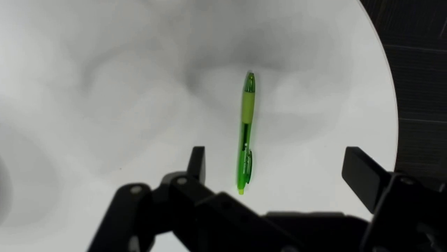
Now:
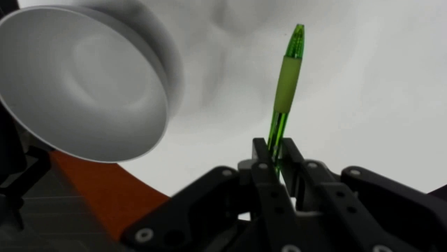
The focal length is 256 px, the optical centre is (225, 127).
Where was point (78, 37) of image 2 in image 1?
out of view
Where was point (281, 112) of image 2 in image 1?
moved
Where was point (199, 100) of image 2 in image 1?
[31, 214]
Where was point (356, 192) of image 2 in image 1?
on the gripper
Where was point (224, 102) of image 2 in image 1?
[60, 218]
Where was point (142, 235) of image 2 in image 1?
on the gripper
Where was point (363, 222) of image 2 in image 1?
on the gripper
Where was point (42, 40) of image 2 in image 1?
out of view
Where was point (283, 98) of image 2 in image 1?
moved
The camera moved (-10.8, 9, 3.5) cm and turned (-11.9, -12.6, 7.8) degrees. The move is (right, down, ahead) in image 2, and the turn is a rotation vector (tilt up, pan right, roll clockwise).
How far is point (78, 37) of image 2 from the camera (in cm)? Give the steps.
In image 1: out of view, so can't triangulate
Estimated depth ≈ 27.8 cm
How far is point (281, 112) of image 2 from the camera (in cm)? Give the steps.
In image 1: it moved, so can't triangulate
Estimated depth ≈ 16.2 cm
